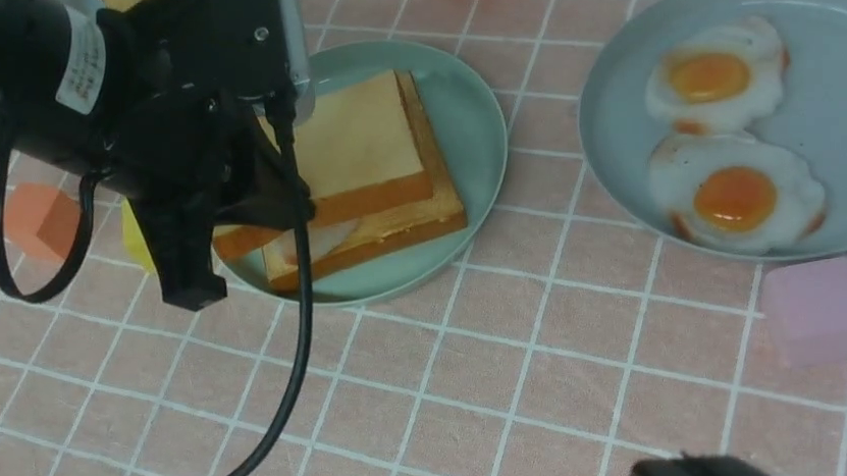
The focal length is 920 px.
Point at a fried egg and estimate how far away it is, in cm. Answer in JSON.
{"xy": [715, 88], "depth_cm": 49.8}
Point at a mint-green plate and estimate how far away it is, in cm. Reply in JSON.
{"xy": [466, 116], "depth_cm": 54.8}
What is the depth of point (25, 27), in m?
0.323
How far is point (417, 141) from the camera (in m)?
0.512
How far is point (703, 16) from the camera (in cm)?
53.0
